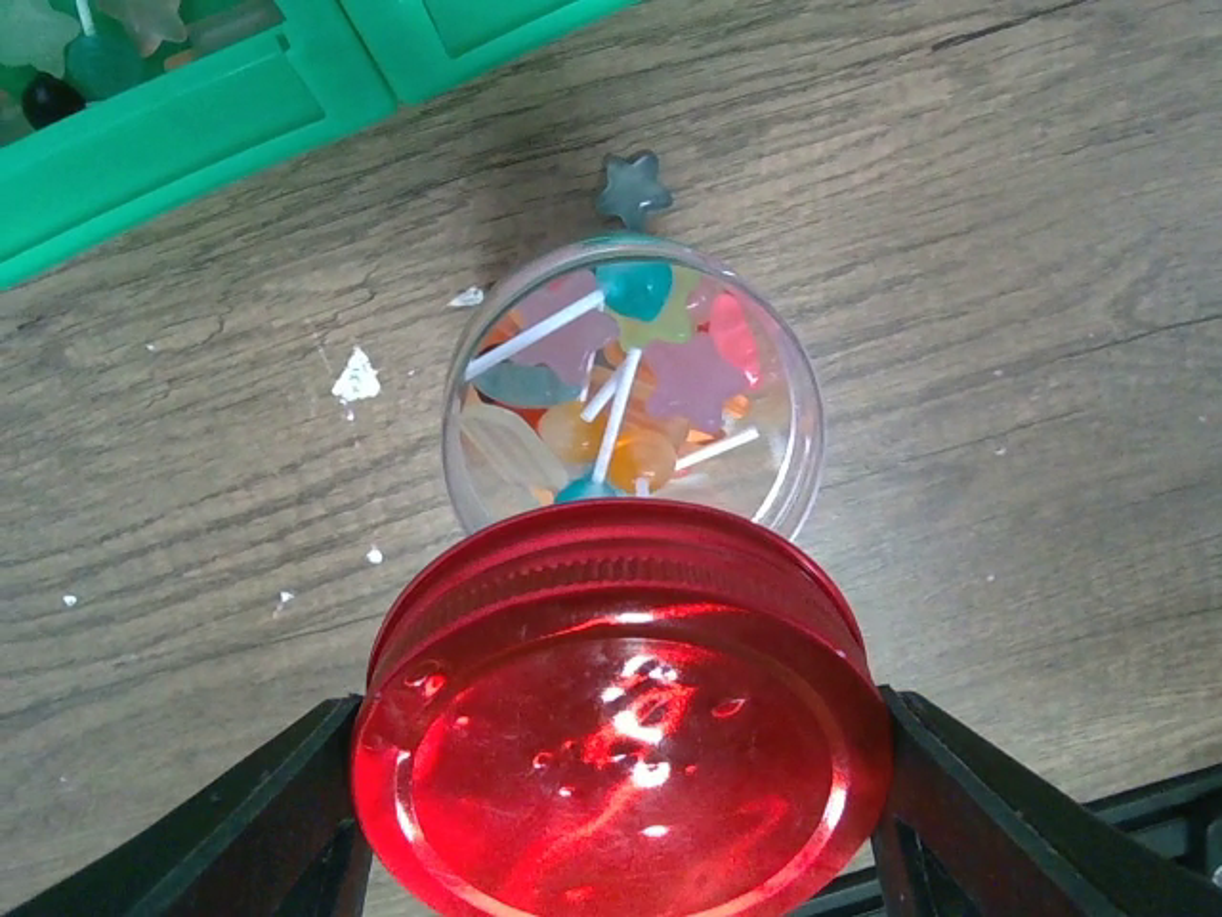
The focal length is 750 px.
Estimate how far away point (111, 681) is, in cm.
25.4
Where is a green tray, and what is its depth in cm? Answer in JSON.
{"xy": [329, 71], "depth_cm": 16.3}
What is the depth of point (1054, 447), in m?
0.257
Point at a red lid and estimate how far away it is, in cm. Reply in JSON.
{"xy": [625, 715], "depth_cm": 7.7}
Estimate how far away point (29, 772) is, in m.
0.262
